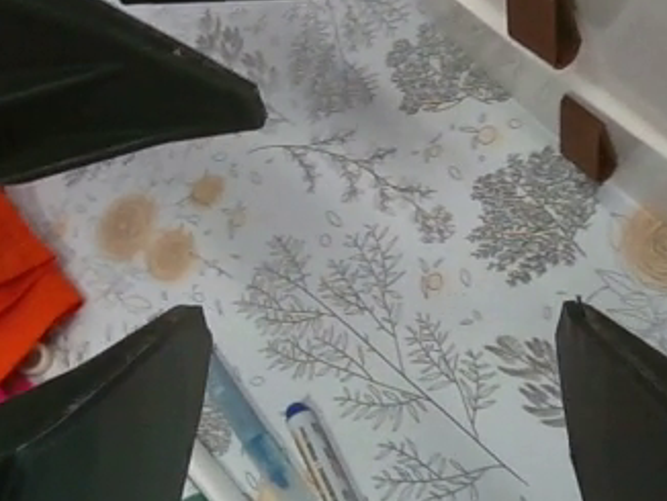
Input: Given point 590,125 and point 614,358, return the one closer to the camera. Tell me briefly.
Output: Point 614,358 is closer.
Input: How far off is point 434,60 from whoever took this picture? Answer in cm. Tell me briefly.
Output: Depth: 39.3 cm.
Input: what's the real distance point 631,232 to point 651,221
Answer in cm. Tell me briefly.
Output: I get 0.9 cm.
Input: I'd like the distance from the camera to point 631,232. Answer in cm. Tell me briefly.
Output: Maybe 31.6 cm.
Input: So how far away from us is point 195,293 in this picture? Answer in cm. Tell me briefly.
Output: Roughly 41.5 cm from the viewpoint.
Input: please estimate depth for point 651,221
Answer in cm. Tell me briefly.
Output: The depth is 31.4 cm.
